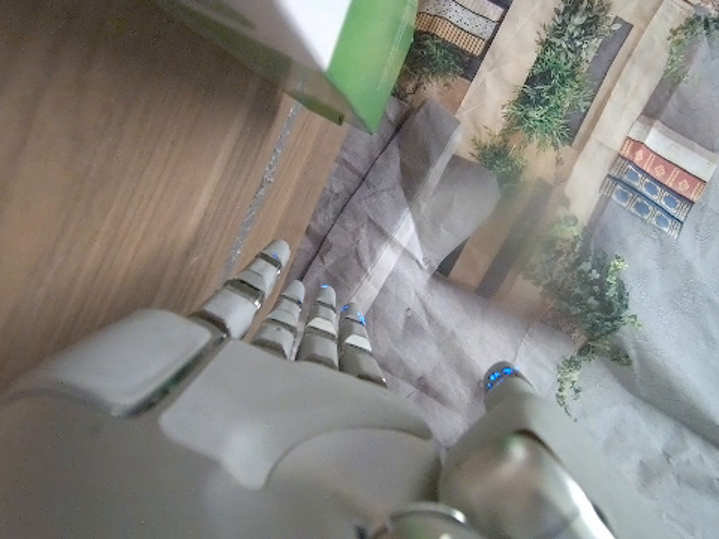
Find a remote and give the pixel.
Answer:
Not found.
Tell me the distance between the camera and the spot at pixel column 107, row 273. (Unit: mm)
Answer:
137
Find the green box. Give the pixel, then the depth in mm.
Answer:
column 313, row 45, 63 mm
Give me the range from the camera to the spot at pixel column 23, row 192. (Unit: mm)
Answer:
94
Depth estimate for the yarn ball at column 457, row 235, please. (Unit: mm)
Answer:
Not in the image.
